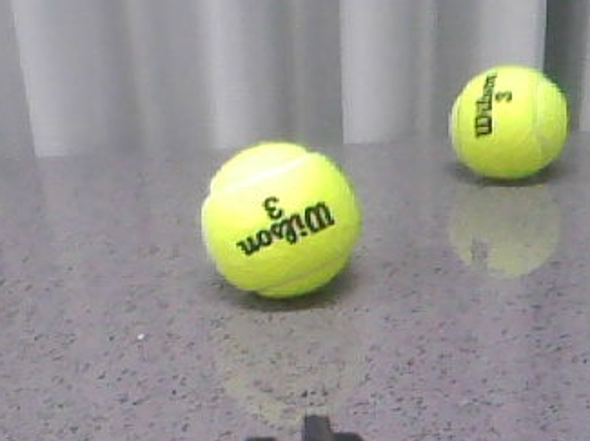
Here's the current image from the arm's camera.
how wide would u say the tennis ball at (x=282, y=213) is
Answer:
6.3 centimetres
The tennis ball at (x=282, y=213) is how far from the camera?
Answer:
36.0 centimetres
